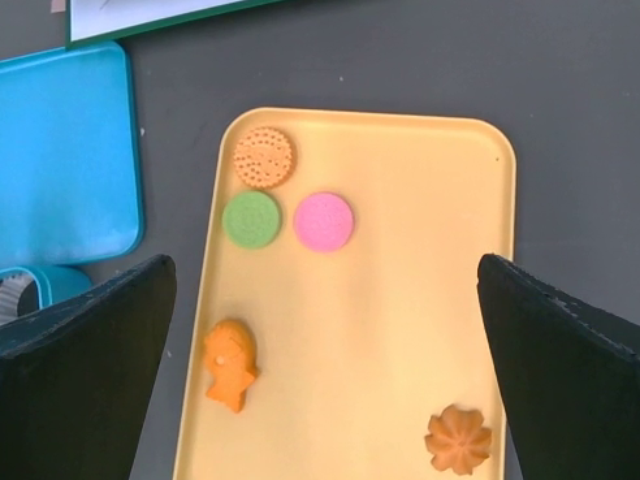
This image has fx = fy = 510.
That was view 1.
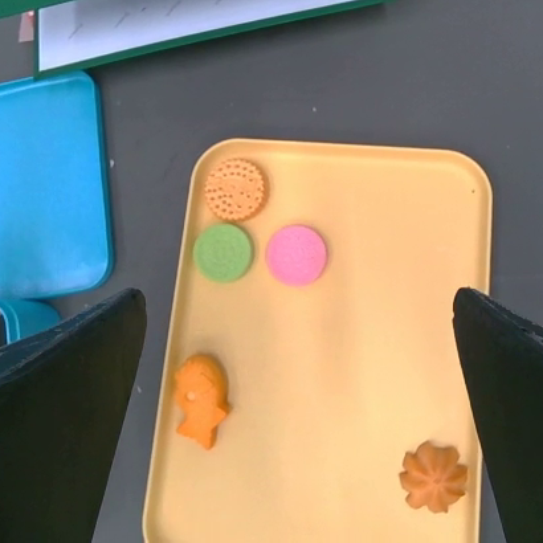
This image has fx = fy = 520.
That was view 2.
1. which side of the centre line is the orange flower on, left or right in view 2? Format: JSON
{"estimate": "right"}
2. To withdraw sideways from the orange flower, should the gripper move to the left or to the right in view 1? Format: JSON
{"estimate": "left"}
